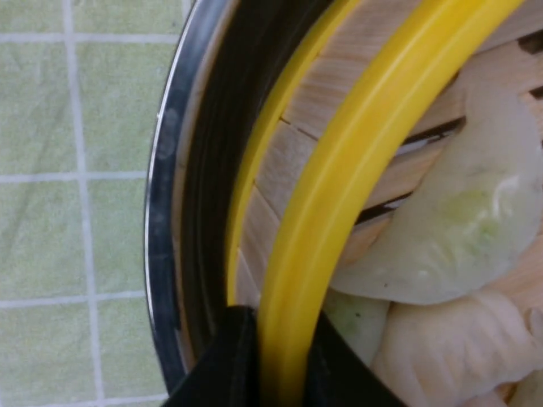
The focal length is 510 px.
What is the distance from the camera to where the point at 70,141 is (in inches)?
7.33

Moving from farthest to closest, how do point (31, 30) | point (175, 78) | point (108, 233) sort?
point (108, 233) > point (31, 30) > point (175, 78)

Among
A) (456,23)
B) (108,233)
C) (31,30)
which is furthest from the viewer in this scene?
(108,233)

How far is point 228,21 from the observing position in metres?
0.119

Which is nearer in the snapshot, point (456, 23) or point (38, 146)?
point (456, 23)

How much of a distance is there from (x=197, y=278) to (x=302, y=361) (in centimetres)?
4.9

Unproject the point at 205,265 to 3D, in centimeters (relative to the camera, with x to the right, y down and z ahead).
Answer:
(-1.7, 1.6, 13.3)

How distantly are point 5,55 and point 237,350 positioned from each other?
140 mm

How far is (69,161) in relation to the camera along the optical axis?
7.39 inches

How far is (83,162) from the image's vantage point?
0.189 m

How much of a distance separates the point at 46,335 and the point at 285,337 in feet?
0.490

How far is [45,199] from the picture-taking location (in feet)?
0.621

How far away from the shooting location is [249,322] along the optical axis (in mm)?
106

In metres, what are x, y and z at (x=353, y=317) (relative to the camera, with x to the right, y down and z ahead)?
(0.020, 0.028, 0.127)

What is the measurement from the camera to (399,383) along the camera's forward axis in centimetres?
13.4

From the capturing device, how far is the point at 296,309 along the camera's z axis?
0.279ft

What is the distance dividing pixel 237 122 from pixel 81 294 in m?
0.112

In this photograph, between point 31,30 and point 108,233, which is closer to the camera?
point 31,30

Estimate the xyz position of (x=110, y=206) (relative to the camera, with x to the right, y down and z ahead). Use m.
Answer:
(-0.062, 0.001, 0.195)

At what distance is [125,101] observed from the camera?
18.7 centimetres

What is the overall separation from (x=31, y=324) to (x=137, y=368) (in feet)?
0.150

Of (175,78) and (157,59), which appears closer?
(175,78)

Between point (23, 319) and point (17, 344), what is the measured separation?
0.011m
